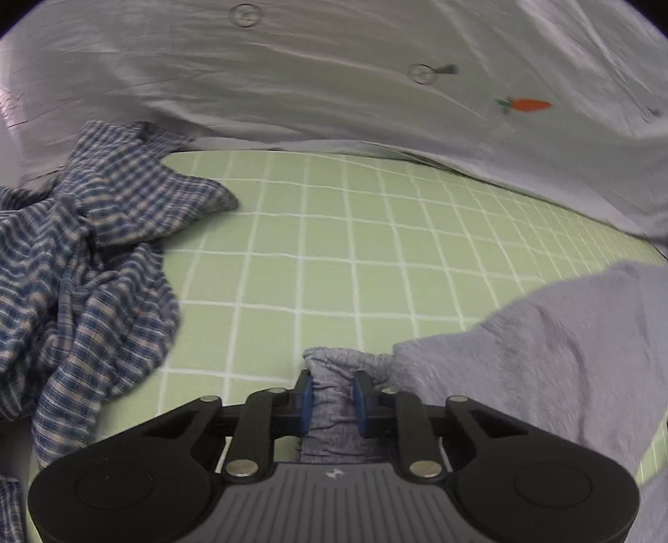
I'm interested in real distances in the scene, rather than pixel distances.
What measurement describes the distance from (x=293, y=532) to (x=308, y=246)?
0.673 feet

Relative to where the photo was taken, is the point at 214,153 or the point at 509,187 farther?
the point at 509,187

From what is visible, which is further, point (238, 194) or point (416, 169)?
point (416, 169)

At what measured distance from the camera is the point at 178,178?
0.684ft

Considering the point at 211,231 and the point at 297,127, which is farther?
the point at 297,127

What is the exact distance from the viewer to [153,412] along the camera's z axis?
0.140 metres

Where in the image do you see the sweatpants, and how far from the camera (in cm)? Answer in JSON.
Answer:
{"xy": [542, 355], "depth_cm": 18.0}

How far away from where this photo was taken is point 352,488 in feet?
0.173

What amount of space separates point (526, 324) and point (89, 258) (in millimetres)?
298

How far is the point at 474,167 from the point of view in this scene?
35.5 centimetres

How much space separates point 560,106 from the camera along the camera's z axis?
26.4 centimetres

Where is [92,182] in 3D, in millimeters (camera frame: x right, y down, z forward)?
(-157, -76, 145)

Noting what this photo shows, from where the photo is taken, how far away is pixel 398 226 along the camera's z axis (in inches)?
10.34

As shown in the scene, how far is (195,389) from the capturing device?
15.3 centimetres

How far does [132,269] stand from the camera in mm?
159

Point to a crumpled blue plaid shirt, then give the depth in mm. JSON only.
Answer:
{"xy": [84, 259], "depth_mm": 141}

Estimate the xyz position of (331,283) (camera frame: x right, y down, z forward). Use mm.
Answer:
(-2, -11, 212)

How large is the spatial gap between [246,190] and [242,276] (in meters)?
0.101

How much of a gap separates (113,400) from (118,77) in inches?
14.04
